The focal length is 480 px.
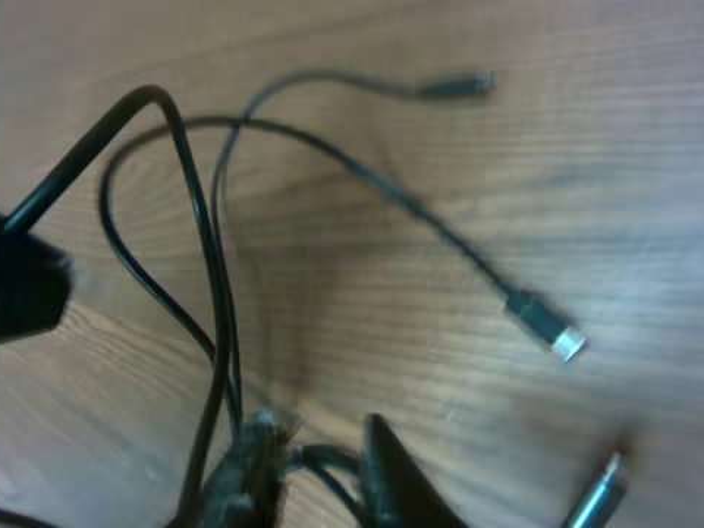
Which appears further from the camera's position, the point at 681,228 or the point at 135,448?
the point at 135,448

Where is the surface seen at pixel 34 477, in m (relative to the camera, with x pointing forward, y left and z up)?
(0.368, 0.256, -0.172)

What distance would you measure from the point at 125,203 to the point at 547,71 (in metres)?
0.31

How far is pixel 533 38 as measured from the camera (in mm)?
206

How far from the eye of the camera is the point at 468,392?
19.2cm

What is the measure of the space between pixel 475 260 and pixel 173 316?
202mm

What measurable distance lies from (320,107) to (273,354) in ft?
0.46

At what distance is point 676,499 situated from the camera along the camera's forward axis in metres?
0.15

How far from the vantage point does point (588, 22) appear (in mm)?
195

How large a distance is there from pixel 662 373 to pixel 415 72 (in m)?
0.17

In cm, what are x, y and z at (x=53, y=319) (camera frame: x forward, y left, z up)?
(10.9, 7.1, -1.3)

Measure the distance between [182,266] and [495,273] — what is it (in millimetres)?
205

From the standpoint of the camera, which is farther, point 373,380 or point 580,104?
point 373,380

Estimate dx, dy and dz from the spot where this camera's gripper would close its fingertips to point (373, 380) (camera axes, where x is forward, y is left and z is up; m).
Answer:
(0.122, -0.014, -0.018)

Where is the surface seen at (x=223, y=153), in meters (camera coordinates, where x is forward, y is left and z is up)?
(0.310, 0.085, 0.073)

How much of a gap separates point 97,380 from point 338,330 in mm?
219

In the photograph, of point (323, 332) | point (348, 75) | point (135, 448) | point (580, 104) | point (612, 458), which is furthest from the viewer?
point (135, 448)

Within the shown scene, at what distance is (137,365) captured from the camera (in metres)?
0.32

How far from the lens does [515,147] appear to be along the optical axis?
0.660 feet

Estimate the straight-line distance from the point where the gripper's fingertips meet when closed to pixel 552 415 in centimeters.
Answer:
11.2

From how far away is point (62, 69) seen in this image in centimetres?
50.0

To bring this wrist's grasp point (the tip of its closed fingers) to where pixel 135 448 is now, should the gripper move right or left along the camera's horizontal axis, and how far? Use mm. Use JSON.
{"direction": "left", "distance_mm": 136}

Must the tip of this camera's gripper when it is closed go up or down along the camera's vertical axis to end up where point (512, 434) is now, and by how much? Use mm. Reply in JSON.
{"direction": "down", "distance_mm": 29}

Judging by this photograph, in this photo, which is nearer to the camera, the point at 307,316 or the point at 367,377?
the point at 367,377

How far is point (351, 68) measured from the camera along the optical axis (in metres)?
0.26

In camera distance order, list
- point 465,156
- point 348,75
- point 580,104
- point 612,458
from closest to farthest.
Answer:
point 612,458 → point 580,104 → point 465,156 → point 348,75

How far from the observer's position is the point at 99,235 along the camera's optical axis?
383 millimetres
